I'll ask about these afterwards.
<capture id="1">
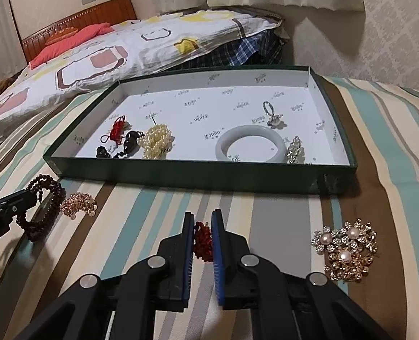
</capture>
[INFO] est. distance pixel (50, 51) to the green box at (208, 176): 2236mm
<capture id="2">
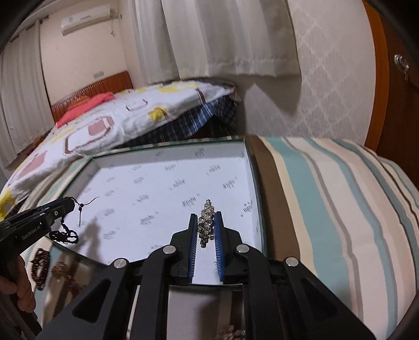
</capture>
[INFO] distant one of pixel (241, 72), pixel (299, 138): Pixel (241, 72)
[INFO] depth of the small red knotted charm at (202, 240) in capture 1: 113mm
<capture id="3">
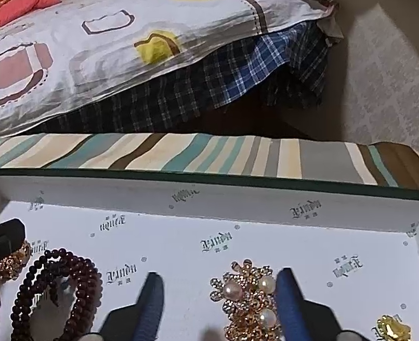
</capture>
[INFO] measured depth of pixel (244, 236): 184mm
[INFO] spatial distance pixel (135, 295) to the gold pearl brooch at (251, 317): 64mm
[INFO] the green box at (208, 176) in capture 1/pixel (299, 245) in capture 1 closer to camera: Pixel (299, 245) in capture 1
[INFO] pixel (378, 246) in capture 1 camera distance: 121mm
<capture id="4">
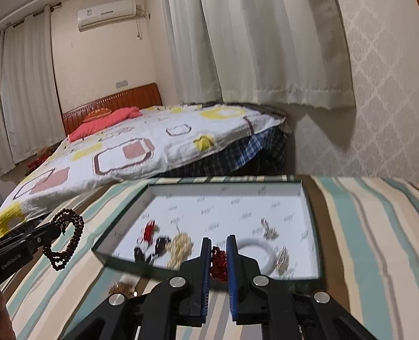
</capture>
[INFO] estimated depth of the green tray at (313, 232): 230mm
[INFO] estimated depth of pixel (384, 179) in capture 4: 368mm
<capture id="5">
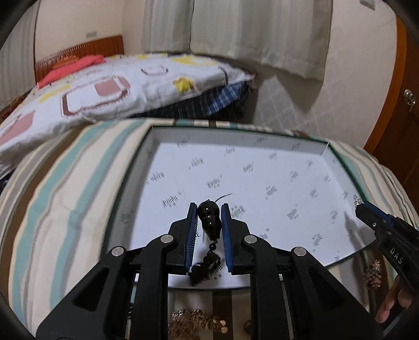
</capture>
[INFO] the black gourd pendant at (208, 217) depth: 118mm
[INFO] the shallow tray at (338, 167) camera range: 225mm
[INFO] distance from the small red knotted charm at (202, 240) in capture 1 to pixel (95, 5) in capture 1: 2847mm
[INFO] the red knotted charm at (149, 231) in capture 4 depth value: 316mm
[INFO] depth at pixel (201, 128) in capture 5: 238mm
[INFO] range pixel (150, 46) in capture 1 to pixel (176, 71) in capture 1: 450mm
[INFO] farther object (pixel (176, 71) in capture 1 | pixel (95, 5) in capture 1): Pixel (95, 5) in capture 1
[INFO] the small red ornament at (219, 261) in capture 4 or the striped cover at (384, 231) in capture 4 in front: The small red ornament
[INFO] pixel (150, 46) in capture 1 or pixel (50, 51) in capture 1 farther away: Pixel (50, 51) in capture 1
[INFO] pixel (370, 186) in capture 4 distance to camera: 352mm
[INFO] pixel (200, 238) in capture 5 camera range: 148mm
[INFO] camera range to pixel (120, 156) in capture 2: 289mm
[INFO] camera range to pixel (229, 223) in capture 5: 96mm
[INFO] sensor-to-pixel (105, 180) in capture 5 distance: 187mm
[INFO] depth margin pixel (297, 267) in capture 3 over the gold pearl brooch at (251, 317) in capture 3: 22mm
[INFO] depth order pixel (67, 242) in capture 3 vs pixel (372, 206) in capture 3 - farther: Pixel (67, 242) in capture 3
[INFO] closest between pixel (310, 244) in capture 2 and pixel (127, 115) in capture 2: Pixel (310, 244) in capture 2
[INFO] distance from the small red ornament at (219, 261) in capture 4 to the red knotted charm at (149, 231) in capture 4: 237mm
